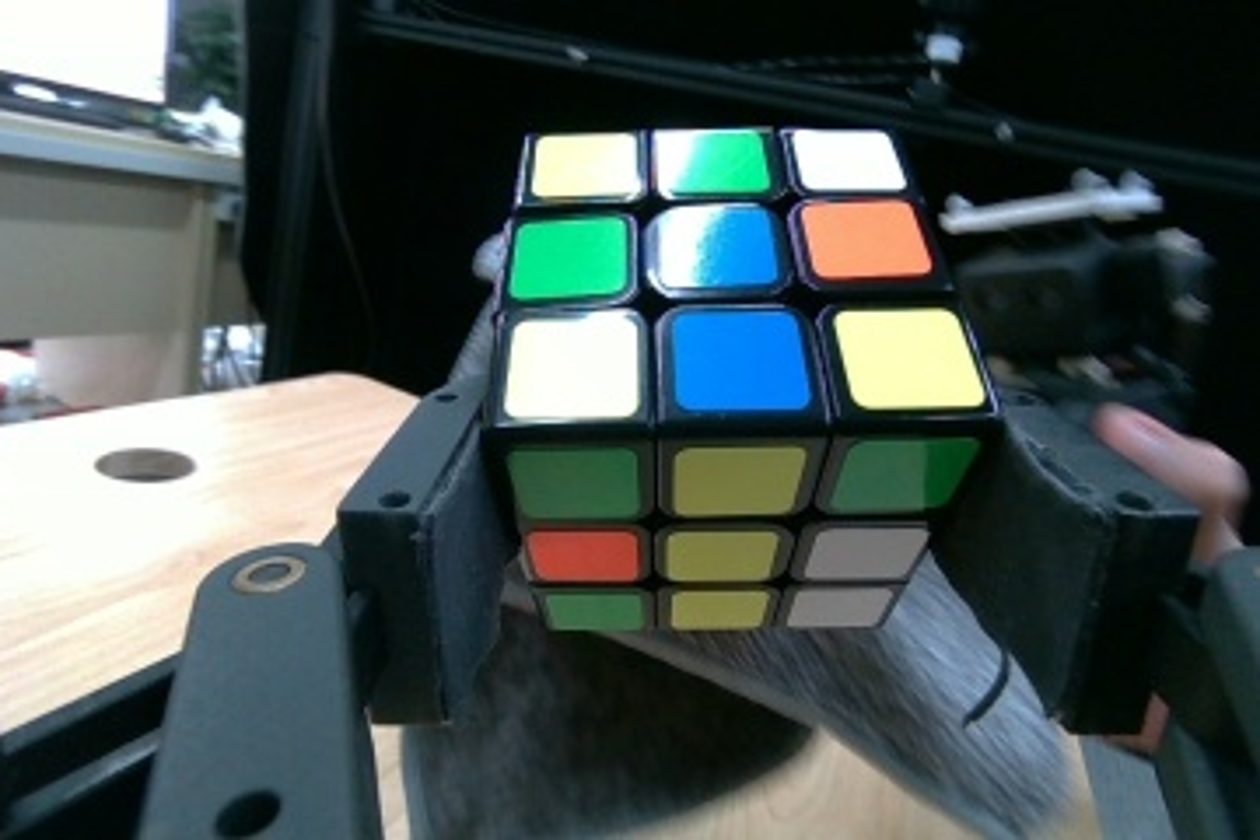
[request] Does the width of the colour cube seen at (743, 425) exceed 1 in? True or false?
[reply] true
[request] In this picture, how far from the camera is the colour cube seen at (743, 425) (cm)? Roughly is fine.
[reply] Maybe 8 cm.
